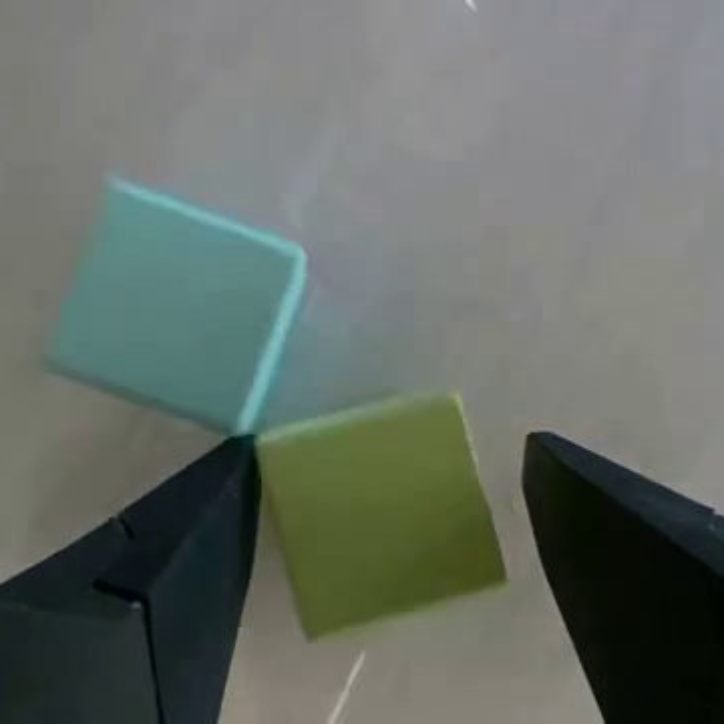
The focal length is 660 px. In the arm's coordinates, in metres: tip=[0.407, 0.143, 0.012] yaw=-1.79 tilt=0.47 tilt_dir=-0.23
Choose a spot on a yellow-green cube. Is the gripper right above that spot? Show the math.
Yellow-green cube: at (381, 511)
Going straight down, the gripper lands at: (409, 467)
Gap right in the picture: about -0.005 m
Gap up in the picture: about -0.006 m
Picture right, in the arm's axes = (cos(yaw), sin(yaw)) = (cos(-1.79), sin(-1.79)) = (-0.217, -0.976)
Picture up, in the arm's axes = (-sin(yaw), cos(yaw)) = (0.976, -0.217)
Move = gap right * picture right + gap up * picture up = -0.005 * (-0.217, -0.976) + (-0.006) * (0.976, -0.217) = (-0.005, 0.006) m
New position = tip + move = (0.407, 0.143) + (-0.005, 0.006) = (0.402, 0.149) m
Length of the move = sqrt((-0.005)^2 + 0.006^2) = 0.008 m
Lined up (within 0.02 m)? 0.008 < 0.02, so yes
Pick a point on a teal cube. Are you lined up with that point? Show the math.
Teal cube: at (179, 302)
Going straight down, the gripper lands at: (409, 467)
Gap right in the picture: about -0.035 m
Gap up in the picture: about 0.025 m
Picture right, in the arm's axes = (cos(yaw), sin(yaw)) = (cos(-1.79), sin(-1.79)) = (-0.217, -0.976)
Picture up, in the arm's axes = (-sin(yaw), cos(yaw)) = (0.976, -0.217)
Move = gap right * picture right + gap up * picture up = -0.035 * (-0.217, -0.976) + 0.025 * (0.976, -0.217) = (0.032, 0.029) m
New position = tip + move = (0.407, 0.143) + (0.032, 0.029) = (0.439, 0.172) m
Length of the move = sqrt(0.032^2 + 0.029^2) = 0.043 m
Lined up (within 0.02 m)? 0.043 >= 0.02, so no
